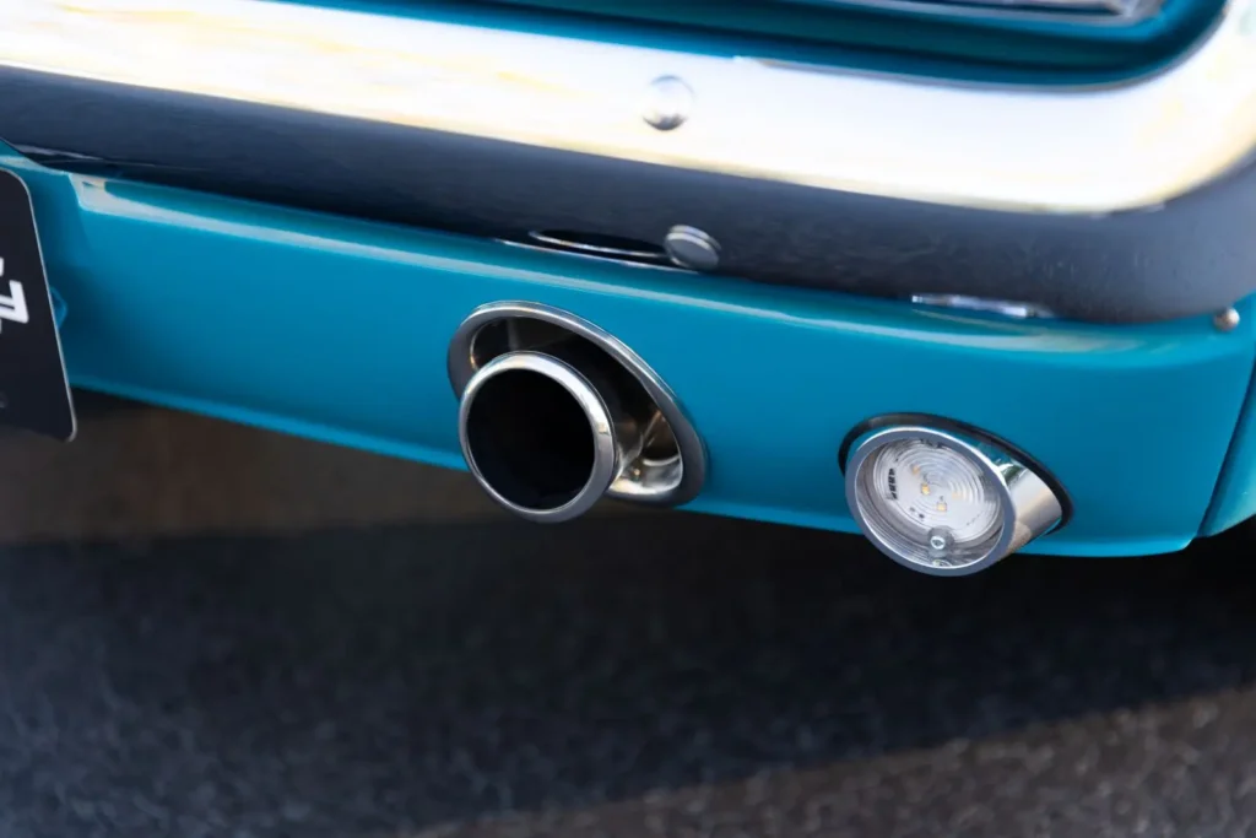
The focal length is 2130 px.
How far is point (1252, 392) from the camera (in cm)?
89.8
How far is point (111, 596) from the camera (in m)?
1.281
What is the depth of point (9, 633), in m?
1.251
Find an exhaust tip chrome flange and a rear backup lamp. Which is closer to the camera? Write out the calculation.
Exhaust tip chrome flange: at (566, 415), depth ≈ 105.1 cm
Rear backup lamp: at (946, 498), depth ≈ 93.8 cm
Comparison: 93.8 < 105.1
Closer to the camera: rear backup lamp
